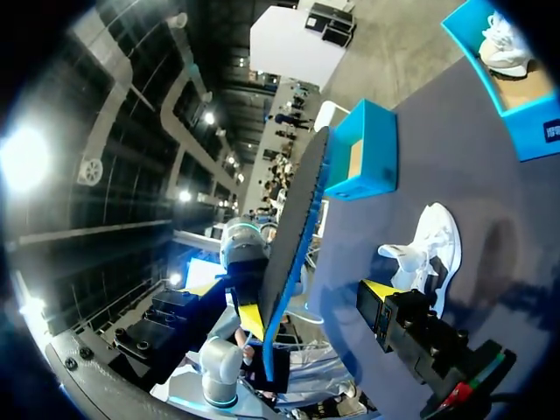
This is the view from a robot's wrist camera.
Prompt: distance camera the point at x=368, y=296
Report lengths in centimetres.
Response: Around 8.9 cm

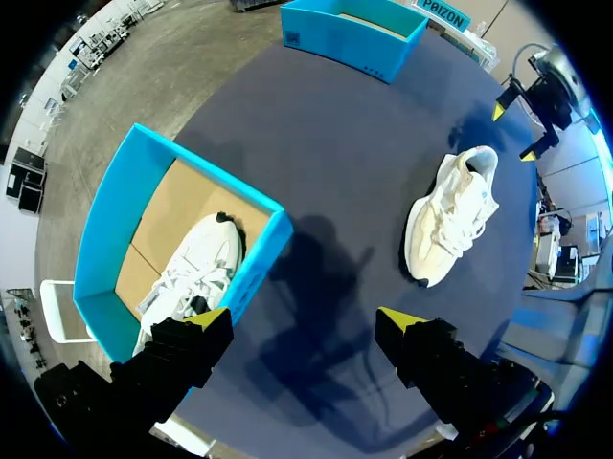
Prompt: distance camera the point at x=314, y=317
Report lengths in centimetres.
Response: Around 31.3 cm

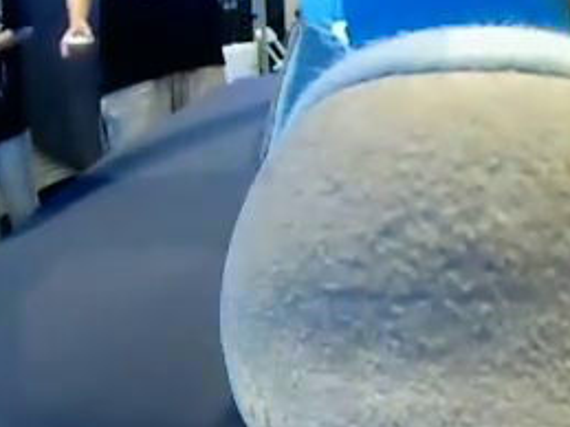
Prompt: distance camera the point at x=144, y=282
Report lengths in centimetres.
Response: Around 26.6 cm

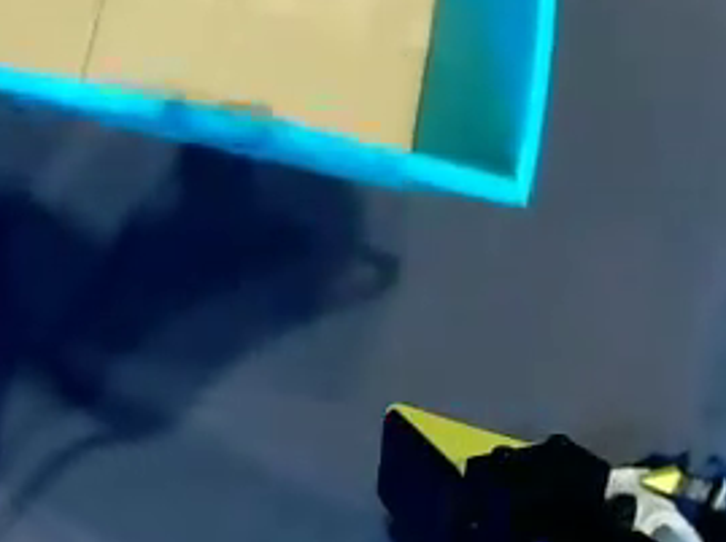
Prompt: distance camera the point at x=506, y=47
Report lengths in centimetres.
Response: Around 26.0 cm

